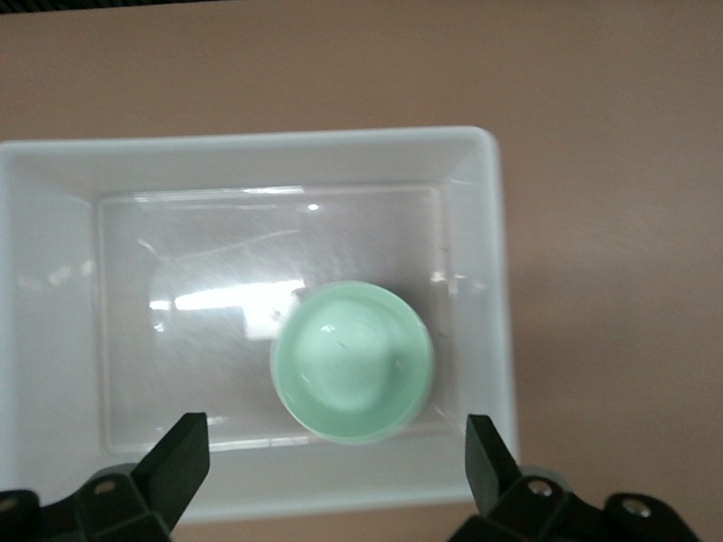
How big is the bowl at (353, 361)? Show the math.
Actual size ~ 12.8 cm
Edges: (291, 310), (416, 417)
Size in the image = sqrt((416 - 291)**2 + (417 - 310)**2) = 165 px
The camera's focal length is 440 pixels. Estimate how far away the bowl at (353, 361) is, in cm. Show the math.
Distance from the camera = focal length * actual size / size in the image = 440 * 12.8 / 165 = 34.1 cm
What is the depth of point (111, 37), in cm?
37.4
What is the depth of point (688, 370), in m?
0.394
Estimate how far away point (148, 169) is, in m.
0.317
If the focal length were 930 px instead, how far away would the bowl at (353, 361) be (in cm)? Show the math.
Distance from the camera = focal length * actual size / size in the image = 930 * 12.8 / 165 = 72.1 cm
